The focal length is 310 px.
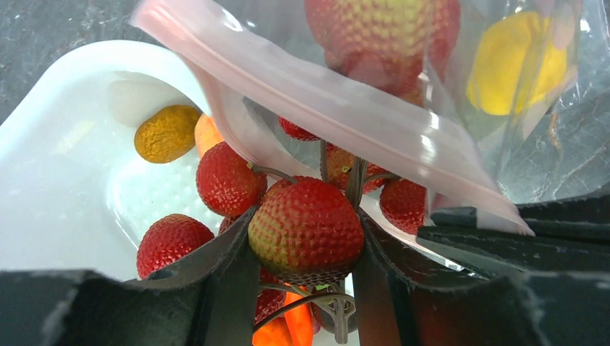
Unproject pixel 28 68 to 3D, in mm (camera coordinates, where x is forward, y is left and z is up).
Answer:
(345, 315, 117)

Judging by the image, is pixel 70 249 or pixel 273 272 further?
pixel 70 249

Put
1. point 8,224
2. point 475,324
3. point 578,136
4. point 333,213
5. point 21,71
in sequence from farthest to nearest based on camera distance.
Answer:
1. point 21,71
2. point 578,136
3. point 8,224
4. point 333,213
5. point 475,324

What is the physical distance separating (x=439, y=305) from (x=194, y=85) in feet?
0.540

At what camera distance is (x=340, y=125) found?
91 millimetres

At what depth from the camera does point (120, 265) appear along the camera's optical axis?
14.15 inches

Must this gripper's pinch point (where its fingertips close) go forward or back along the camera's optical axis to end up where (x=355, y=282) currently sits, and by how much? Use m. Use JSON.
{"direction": "back", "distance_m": 0.026}

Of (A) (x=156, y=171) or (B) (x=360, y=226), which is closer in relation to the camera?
(B) (x=360, y=226)

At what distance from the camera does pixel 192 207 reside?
0.356 m

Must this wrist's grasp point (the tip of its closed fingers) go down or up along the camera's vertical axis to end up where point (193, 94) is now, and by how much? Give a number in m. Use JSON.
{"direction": "up", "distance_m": 0.063}

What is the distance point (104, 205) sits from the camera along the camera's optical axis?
1.173 ft

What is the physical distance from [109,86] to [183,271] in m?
0.185

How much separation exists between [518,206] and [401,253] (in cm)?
3.6

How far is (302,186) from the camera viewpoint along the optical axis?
0.122 m

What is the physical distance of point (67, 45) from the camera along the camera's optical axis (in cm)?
33.2

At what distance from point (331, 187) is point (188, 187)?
0.269 metres

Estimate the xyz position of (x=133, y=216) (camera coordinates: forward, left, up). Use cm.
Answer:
(36.9, 21.1, -5.1)

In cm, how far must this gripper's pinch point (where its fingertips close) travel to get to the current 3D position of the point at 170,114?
19.9

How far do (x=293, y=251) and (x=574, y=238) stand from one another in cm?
7.8

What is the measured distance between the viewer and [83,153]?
27.9cm

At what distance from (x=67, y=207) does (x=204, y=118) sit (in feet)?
0.593

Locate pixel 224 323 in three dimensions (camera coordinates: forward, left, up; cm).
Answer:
(7.8, 2.2, -3.8)

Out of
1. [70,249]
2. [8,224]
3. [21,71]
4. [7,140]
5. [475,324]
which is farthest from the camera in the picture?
[21,71]

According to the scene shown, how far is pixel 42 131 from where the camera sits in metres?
0.218

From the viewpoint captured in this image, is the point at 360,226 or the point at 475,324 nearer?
the point at 475,324

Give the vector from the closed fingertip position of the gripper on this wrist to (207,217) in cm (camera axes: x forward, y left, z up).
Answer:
(20.6, 11.5, -3.1)

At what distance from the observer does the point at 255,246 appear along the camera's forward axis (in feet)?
0.368
